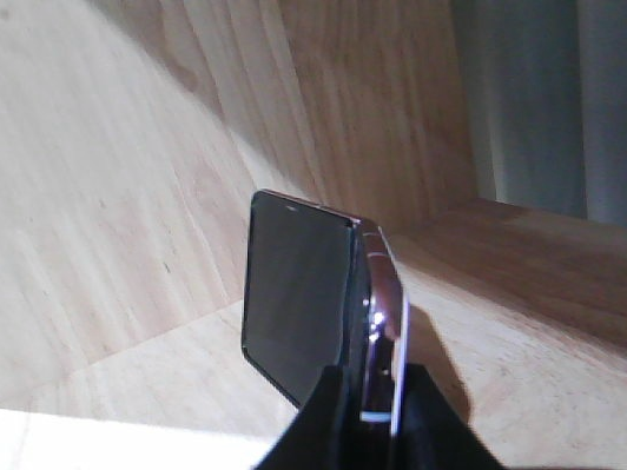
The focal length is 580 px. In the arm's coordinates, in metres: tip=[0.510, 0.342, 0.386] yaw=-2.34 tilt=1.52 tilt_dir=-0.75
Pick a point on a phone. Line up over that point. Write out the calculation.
Phone: pixel (304, 295)
Spot straight below the gripper: (374, 410)
Offset right in the picture ≈ -0.027 m
Offset up in the picture ≈ 0.085 m
Picture right, in the arm's axes = (cos(yaw), sin(yaw)) = (cos(-2.34), sin(-2.34)) = (-0.696, -0.718)
Picture up, in the arm's axes = (-sin(yaw), cos(yaw)) = (0.718, -0.696)
Move = offset right × picture right + offset up × picture up = -0.027 × (-0.696, -0.718) + 0.085 × (0.718, -0.696) = (0.080, -0.040) m
New position = tip + move = (0.510, 0.342) + (0.080, -0.040) = (0.590, 0.302) m
Distance to move = √(0.080² + (-0.040)²) = 0.089 m
Lined up already (within 0.02 m)? 0.089 ≥ 0.02, so no
